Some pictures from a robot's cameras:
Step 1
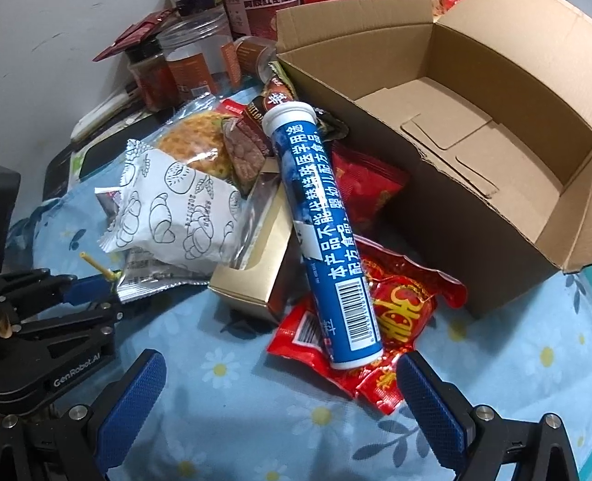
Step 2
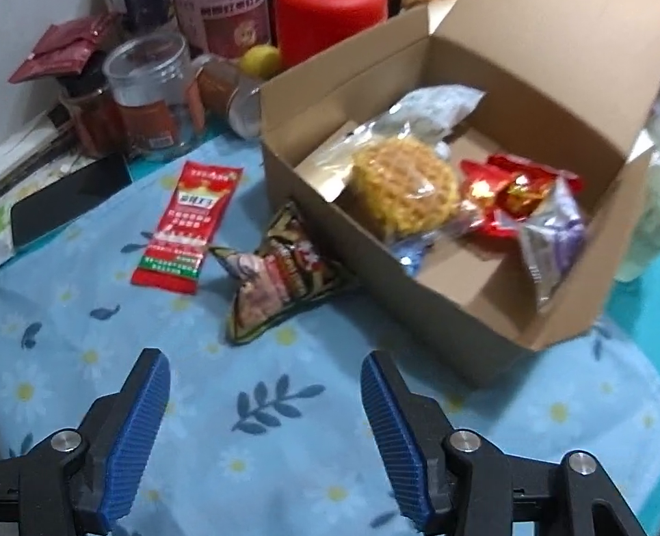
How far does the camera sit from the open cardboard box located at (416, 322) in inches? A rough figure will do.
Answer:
12 inches
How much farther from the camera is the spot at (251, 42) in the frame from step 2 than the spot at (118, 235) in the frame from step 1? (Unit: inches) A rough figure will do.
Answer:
12 inches
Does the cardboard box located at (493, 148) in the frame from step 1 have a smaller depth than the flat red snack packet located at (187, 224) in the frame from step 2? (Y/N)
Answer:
Y
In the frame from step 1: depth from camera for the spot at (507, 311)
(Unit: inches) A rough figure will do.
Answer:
6 inches
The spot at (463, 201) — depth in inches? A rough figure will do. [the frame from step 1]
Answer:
5 inches
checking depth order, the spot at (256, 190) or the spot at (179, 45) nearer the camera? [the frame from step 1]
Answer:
The spot at (256, 190)
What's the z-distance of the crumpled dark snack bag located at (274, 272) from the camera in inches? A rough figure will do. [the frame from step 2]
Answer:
11 inches
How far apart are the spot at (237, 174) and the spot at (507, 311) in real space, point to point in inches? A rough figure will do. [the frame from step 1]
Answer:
9 inches
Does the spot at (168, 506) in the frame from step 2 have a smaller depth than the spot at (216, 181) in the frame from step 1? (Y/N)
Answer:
N
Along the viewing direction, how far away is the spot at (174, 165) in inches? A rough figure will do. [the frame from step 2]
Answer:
15 inches
